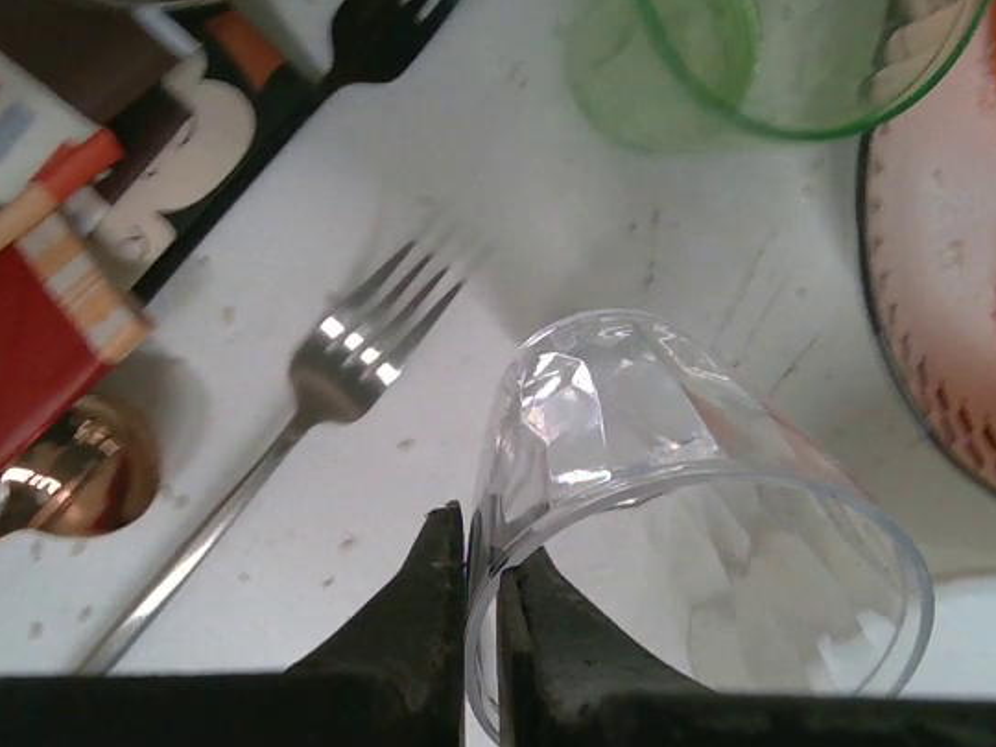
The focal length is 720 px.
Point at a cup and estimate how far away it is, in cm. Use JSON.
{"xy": [792, 23], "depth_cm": 20.0}
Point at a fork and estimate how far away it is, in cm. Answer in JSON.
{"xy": [353, 355], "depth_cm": 20.9}
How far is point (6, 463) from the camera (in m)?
0.19
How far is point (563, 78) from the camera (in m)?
0.20
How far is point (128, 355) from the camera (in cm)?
18.4
